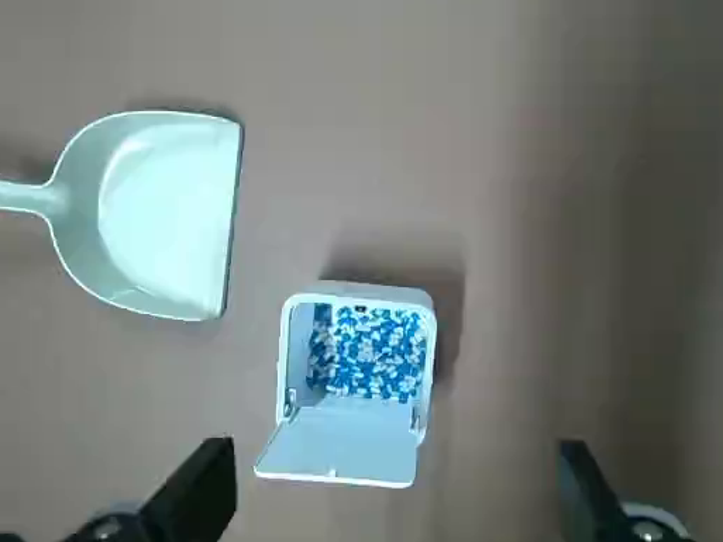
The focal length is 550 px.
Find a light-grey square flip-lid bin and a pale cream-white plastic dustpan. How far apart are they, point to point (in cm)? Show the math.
Light-grey square flip-lid bin: at (355, 341), depth ~ 63.9 cm
Pale cream-white plastic dustpan: at (136, 203), depth ~ 62.5 cm
Offset across the image ~ 29.8 cm
Depth offset = 63.9 - 62.5 = 1.4 cm
Distance = sqrt(offset across the image**2 + depth offset**2) = sqrt(29.8**2 + 1.4**2) = 29.8 cm
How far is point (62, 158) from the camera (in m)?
0.584
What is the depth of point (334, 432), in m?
0.515
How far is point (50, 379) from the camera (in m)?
0.655
